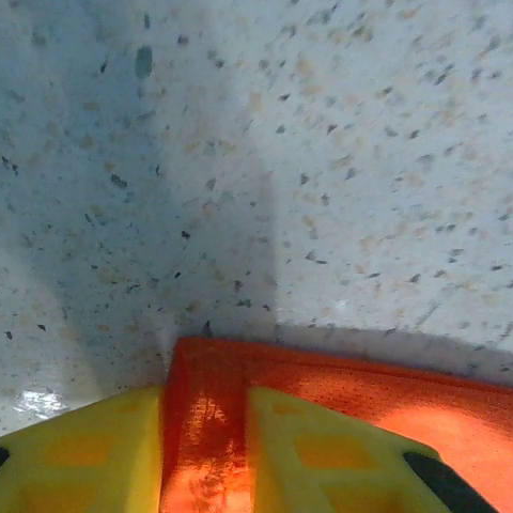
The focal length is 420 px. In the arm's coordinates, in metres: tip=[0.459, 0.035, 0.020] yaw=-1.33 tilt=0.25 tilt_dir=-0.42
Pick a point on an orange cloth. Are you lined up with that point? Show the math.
Orange cloth: pixel (482, 426)
Spot straight below the gripper: (204, 408)
Error right in the image ≈ 0.075 m
Error up in the image ≈ -0.016 m
Image right, in the arm's axes = (cos(yaw), sin(yaw)) = (cos(-1.33), sin(-1.33)) = (0.238, -0.971)
Image up, in the arm's axes = (-sin(yaw), cos(yaw)) = (0.971, 0.238)
Move = error right × image right + error up × image up = 0.075 × (0.238, -0.971) + (-0.016) × (0.971, 0.238) = (0.002, -0.077) m
New position = tip + move = (0.459, 0.035) + (0.002, -0.077) = (0.461, -0.042) m
Distance to move = √(0.002² + (-0.077)²) = 0.077 m
Lined up (within 0.02 m)? 0.077 ≥ 0.02, so no
